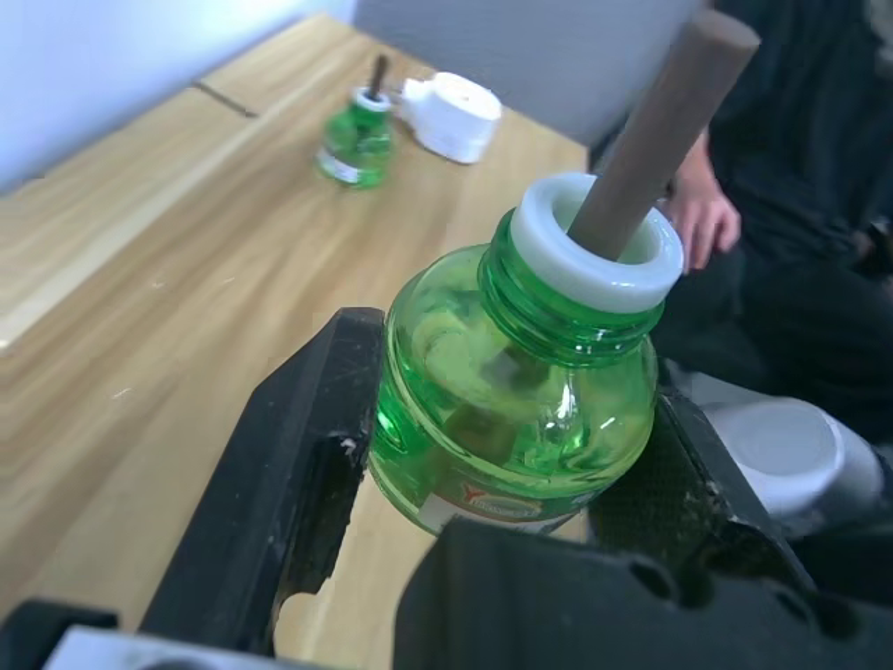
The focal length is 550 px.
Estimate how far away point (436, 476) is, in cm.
7.5
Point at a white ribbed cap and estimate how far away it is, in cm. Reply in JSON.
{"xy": [631, 285], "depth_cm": 5.9}
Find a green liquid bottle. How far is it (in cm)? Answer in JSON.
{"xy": [516, 404], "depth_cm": 6.9}
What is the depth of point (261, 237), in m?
0.312
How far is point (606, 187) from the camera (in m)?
0.061
